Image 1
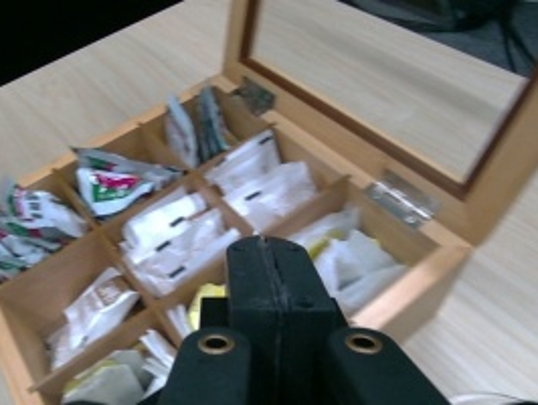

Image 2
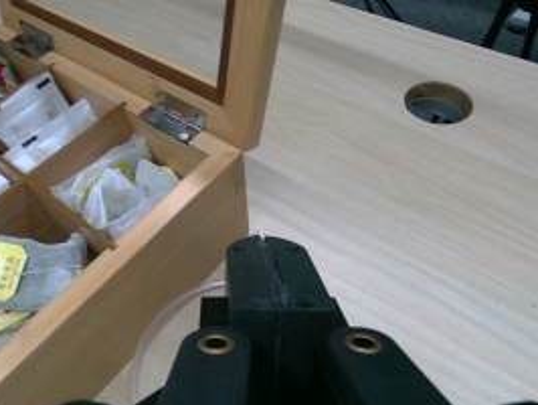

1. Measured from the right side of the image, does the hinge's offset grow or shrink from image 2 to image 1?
shrink
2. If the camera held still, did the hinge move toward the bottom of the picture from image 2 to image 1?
yes
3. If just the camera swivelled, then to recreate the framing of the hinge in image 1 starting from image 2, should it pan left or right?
left
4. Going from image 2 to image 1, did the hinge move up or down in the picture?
down
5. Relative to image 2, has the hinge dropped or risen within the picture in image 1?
dropped
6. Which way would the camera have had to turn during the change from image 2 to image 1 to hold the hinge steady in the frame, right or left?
right
